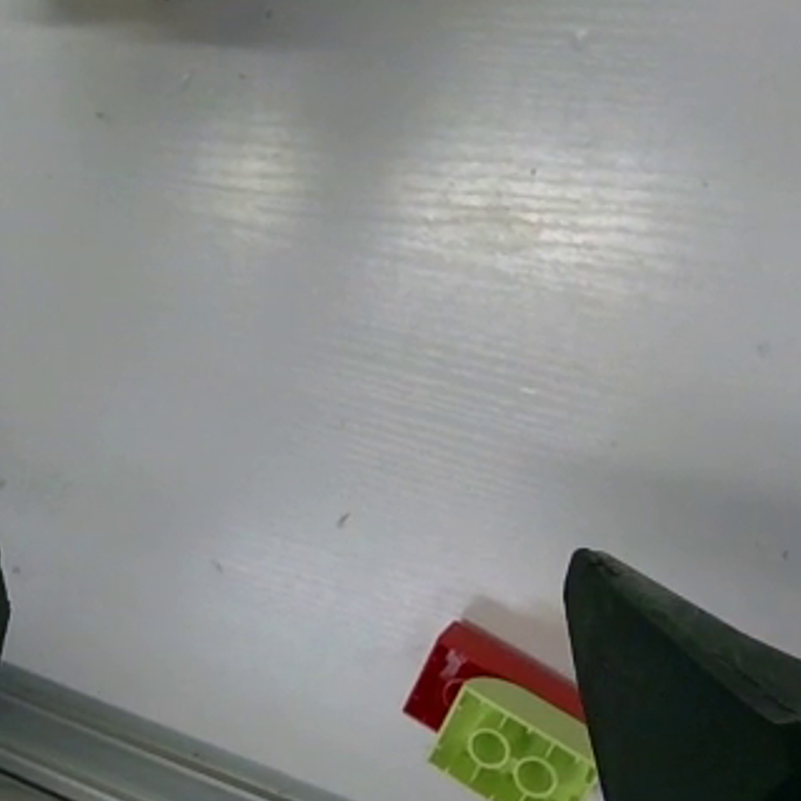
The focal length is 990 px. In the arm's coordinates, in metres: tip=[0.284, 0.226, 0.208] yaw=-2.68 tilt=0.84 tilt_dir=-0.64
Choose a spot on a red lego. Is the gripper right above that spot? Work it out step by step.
Red lego: at (466, 654)
Where the gripper would land: (572, 432)
Offset right in the image: about -0.026 m
Offset up in the image: about -0.073 m
Image right, in the arm's axes = (cos(yaw), sin(yaw)) = (cos(-2.68), sin(-2.68)) = (-0.895, -0.445)
Image up, in the arm's axes = (-sin(yaw), cos(yaw)) = (0.445, -0.895)
Move = offset right * image right + offset up * image up = -0.026 * (-0.895, -0.445) + (-0.073) * (0.445, -0.895) = (-0.009, 0.077) m
Target = tip + move = (0.284, 0.226) + (-0.009, 0.077) = (0.275, 0.303) m
Distance to move = sqrt((-0.009)^2 + 0.077^2) = 0.078 m
Lined up (within 0.02 m)? 0.078 >= 0.02, so no
